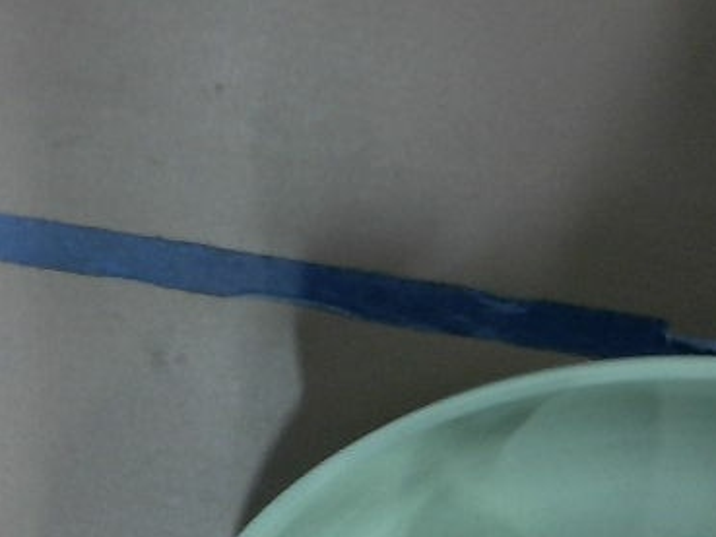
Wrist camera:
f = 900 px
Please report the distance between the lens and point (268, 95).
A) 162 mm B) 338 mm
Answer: A) 162 mm
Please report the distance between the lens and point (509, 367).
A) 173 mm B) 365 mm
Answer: A) 173 mm
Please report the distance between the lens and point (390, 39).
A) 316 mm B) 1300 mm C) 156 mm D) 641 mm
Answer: C) 156 mm
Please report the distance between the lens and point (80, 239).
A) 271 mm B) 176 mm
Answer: B) 176 mm
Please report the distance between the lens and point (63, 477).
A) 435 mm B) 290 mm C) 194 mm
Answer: C) 194 mm
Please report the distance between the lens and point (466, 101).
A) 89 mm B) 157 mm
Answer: B) 157 mm
